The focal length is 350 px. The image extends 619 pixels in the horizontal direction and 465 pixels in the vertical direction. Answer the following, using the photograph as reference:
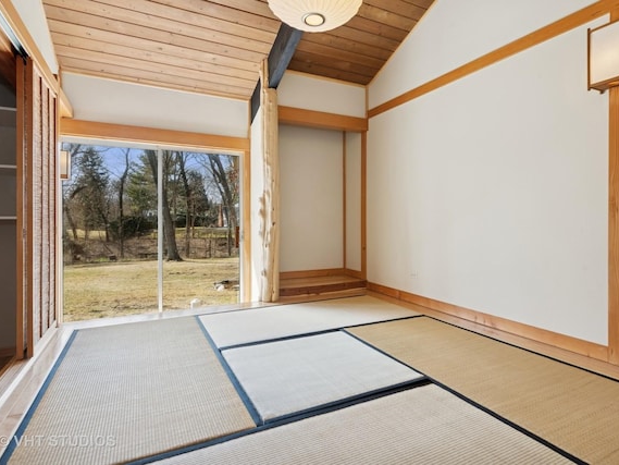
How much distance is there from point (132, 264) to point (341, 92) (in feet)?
11.4

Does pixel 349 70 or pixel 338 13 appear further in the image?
pixel 349 70

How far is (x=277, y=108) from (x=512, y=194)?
8.98 feet

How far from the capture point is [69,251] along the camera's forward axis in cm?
400

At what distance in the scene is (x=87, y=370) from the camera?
2285 millimetres

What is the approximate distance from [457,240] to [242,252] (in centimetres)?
268

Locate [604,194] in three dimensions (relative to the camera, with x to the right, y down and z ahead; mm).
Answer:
(2036, -263, 2439)

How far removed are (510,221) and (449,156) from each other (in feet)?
3.12

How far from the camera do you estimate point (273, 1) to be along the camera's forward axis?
2416 mm

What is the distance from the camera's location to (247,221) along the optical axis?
15.4 ft

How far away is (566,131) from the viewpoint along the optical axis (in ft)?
8.67

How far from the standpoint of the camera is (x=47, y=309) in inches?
116

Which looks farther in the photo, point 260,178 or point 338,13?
point 260,178

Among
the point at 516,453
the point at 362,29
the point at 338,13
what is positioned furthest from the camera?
the point at 362,29

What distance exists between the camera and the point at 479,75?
331 cm

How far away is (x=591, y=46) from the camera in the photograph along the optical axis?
239 cm

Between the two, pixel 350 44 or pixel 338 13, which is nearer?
pixel 338 13

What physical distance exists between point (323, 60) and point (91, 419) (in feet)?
13.8

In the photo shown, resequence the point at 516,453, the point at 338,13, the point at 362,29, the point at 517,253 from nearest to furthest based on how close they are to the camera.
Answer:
1. the point at 516,453
2. the point at 338,13
3. the point at 517,253
4. the point at 362,29

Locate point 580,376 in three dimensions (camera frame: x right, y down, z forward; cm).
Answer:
(169, 89, 220)

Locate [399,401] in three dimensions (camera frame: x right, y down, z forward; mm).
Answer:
(487, 909, 1902)

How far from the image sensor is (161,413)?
5.87ft

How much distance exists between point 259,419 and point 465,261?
8.42 feet
